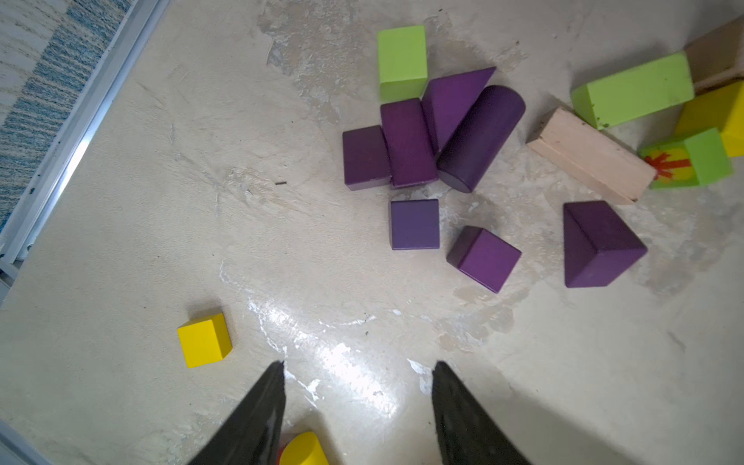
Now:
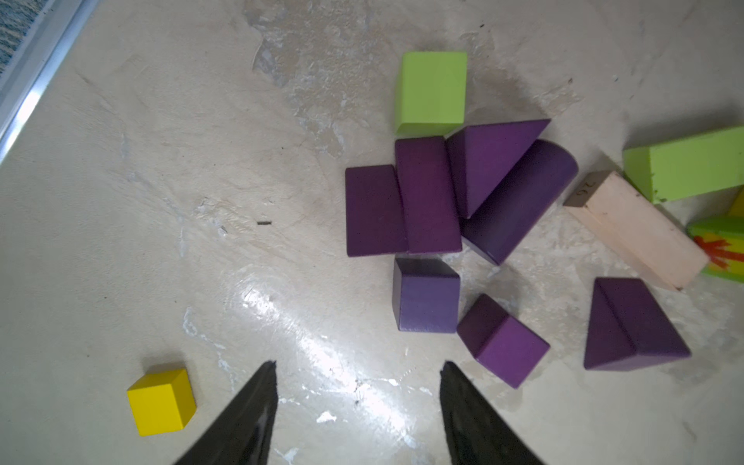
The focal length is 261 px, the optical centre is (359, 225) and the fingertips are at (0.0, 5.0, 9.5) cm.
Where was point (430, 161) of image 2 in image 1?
[408, 116]
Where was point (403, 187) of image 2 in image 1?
[388, 139]
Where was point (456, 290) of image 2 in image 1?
[436, 210]
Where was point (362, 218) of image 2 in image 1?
[355, 160]
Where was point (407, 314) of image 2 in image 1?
[397, 235]
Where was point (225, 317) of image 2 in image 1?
[253, 265]
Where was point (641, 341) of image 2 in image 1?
[602, 243]
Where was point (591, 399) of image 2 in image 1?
[578, 315]
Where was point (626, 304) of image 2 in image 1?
[590, 220]
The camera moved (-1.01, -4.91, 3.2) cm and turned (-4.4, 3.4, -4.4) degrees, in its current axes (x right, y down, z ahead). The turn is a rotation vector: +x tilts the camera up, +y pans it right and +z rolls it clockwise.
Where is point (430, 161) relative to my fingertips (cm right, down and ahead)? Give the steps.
Match in image 1: (408, 116)
Lens distortion: small
Corrected for the turn = (408, 116) rotated by (4.4, -3.4, 4.4) degrees = (403, 97)
Disparity in y = 97 - 161 = -64 px
Pixels from centre = 97 - 225 = -128 px
Depth = (focal length * move down - pixels from centre * move ahead) / disparity = (261 * (-4.91) - (-128) * 3.2) / (-64) = (-1281.51 - (-409.6)) / (-64) = -871.91 / (-64) = 13.6 cm
Right of the camera ~ 3.7 cm
Down from the camera ~ -3.1 cm
Offset = (right, down, depth) - fingertips = (3.7, -3.1, 13.6) - (0.0, 5.0, 9.5) = (3.7, -8.1, 4.1) cm
Between the fingers? no
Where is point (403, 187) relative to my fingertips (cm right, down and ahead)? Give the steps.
Match in image 1: (388, 139)
Lens distortion: small
Corrected for the turn = (388, 139) rotated by (4.4, -3.4, 4.4) degrees = (380, 119)
Disparity in y = 119 - 187 = -68 px
Pixels from centre = 119 - 225 = -106 px
Depth = (focal length * move down - pixels from centre * move ahead) / disparity = (261 * (-4.91) - (-106) * 3.2) / (-68) = (-1281.51 - (-339.2)) / (-68) = -942.31 / (-68) = 13.9 cm
Right of the camera = (x - centre x) * depth / focal length = (403 - 359) * 13.9 / 261 = 2.3 cm
Down from the camera = (y - centre y) * depth / focal length = (187 - 225) * 13.9 / 261 = -2.0 cm
Offset = (right, down, depth) - fingertips = (2.3, -2.0, 13.9) - (0.0, 5.0, 9.5) = (2.3, -7.0, 4.4) cm
Between the fingers? no
